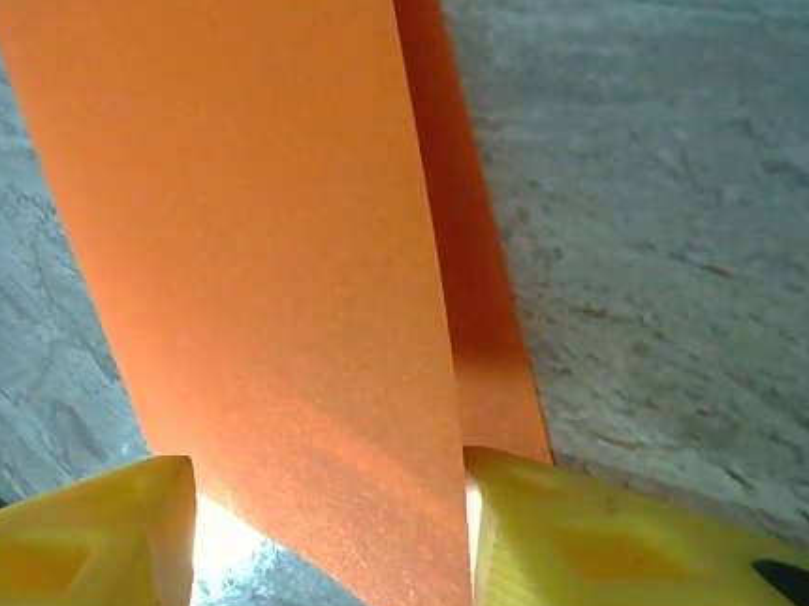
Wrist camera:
Distance from the jaw tips to the orange paper at (226, 74) along the approach axis?
Answer: approx. 3.1 cm
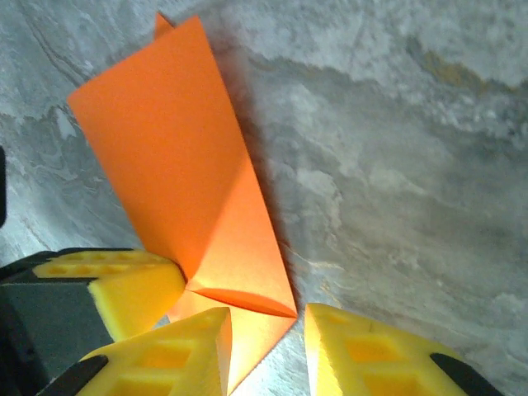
Distance from the jaw tips to the orange paper at (157, 119) along the approach axis?
Answer: approx. 4.9 cm
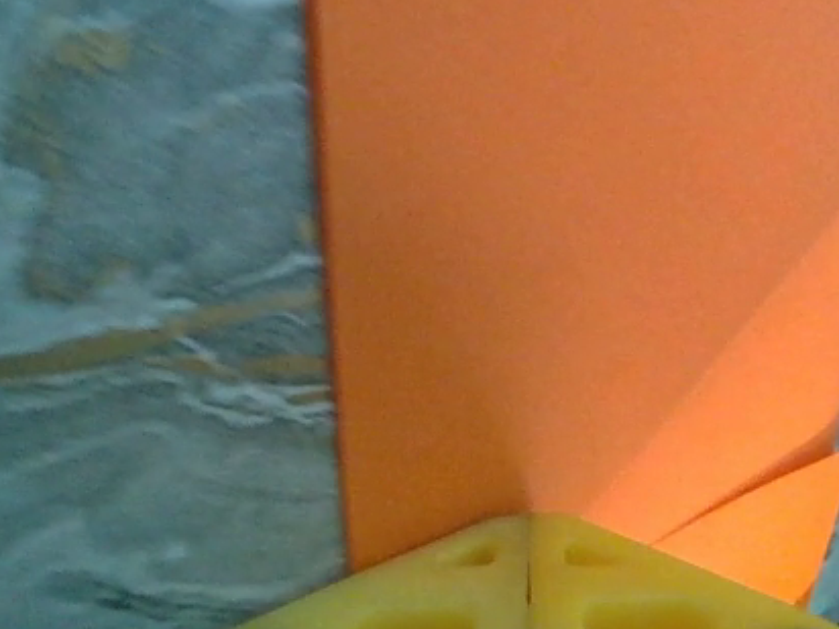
Distance from the jaw tips to the orange sheet at (616, 1) along the approach axis?
Answer: approx. 1.7 cm
